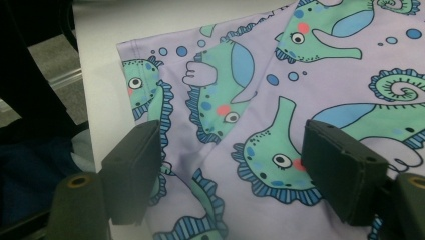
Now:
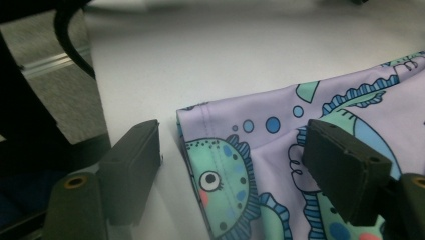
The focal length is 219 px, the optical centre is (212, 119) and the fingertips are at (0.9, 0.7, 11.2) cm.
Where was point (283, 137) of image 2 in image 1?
[188, 58]
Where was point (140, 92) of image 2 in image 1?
[104, 46]
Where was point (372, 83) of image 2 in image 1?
[256, 22]
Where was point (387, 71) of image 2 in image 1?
[267, 13]
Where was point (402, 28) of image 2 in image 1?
out of view
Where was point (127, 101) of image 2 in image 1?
[95, 51]
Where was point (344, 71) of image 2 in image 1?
[235, 17]
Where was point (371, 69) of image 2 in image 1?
[255, 14]
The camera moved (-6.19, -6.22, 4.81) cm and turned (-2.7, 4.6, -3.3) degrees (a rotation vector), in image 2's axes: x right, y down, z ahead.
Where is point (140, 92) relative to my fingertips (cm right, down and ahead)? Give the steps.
Same point in image 1: (104, 46)
Lens distortion: small
With the camera's turn undone = (104, 46) rotated by (2.7, -4.6, 3.3) degrees = (84, 24)
Disparity in y = 24 - 92 = -68 px
Pixels from centre = 24 - 119 = -95 px
Depth = (focal length * move down - pixels from centre * move ahead) / disparity = (219 * (-6.22) - (-95) * 4.81) / (-68) = (-1362.18 - (-456.95)) / (-68) = -905.23 / (-68) = 13.3 cm
Right of the camera = (x - centre x) * depth / focal length = (140 - 212) * 13.3 / 219 = -4.4 cm
Down from the camera = (y - centre y) * depth / focal length = (92 - 119) * 13.3 / 219 = -1.6 cm
From the fingertips = (right, down, depth) - fingertips = (-4.4, -1.6, 13.3) - (0.9, 0.7, 11.2) = (-5.3, -2.3, 2.1) cm
Between the fingers? no
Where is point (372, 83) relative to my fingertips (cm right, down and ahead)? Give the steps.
Same point in image 1: (256, 22)
Lens distortion: small
With the camera's turn undone = (256, 22) rotated by (2.7, -4.6, 3.3) degrees = (245, 13)
Disparity in x = 245 - 372 = -127 px
Pixels from centre = 245 - 212 = 33 px
Depth = (focal length * move right - pixels from centre * move ahead) / disparity = (219 * (-6.19) - 33 * 4.81) / (-127) = (-1355.61 - 158.73) / (-127) = -1514.34 / (-127) = 11.9 cm
Right of the camera = (x - centre x) * depth / focal length = (372 - 212) * 11.9 / 219 = 8.7 cm
Down from the camera = (y - centre y) * depth / focal length = (83 - 119) * 11.9 / 219 = -2.0 cm
From the fingertips = (right, down, depth) - fingertips = (8.7, -2.0, 11.9) - (0.9, 0.7, 11.2) = (7.8, -2.7, 0.7) cm
Between the fingers? no
